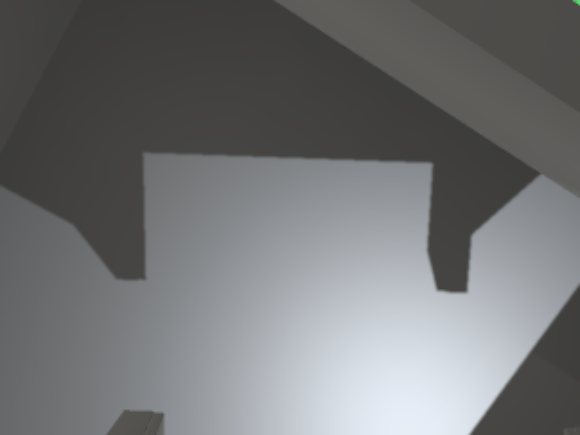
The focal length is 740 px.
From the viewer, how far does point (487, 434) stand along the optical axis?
6.38 inches

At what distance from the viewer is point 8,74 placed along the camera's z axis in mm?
136

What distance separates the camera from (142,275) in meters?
0.158

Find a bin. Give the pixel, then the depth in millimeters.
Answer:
[230, 250], 157 millimeters

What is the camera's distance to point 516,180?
0.503 ft

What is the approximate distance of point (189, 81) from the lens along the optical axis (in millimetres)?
152

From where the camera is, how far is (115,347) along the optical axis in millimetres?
161

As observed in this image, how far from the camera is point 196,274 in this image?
0.158 meters
